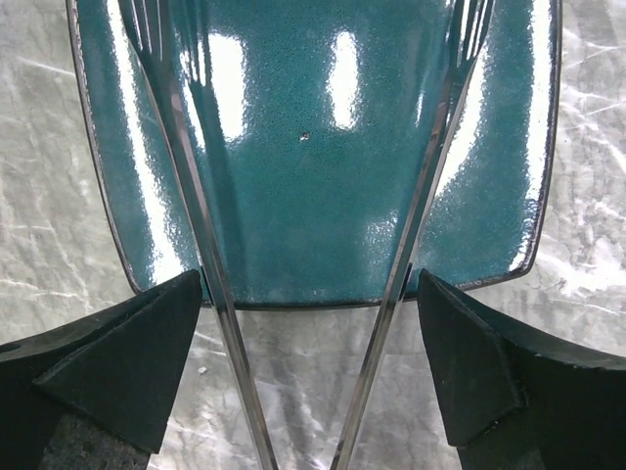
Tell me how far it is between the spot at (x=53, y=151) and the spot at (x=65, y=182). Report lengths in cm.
1.5 cm
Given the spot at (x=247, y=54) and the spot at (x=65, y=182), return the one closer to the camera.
The spot at (x=247, y=54), it seems.
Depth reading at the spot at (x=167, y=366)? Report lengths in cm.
The spot at (x=167, y=366) sits about 11.9 cm away.
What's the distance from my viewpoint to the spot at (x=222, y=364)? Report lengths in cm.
Its depth is about 19.4 cm.
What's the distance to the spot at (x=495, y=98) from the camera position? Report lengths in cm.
Close to 14.9 cm.
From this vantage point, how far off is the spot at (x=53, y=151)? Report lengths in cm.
The spot at (x=53, y=151) sits about 17.5 cm away.
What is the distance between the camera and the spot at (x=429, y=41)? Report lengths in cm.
That's 14.8 cm.
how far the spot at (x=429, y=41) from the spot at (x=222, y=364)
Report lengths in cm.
17.4 cm or so.
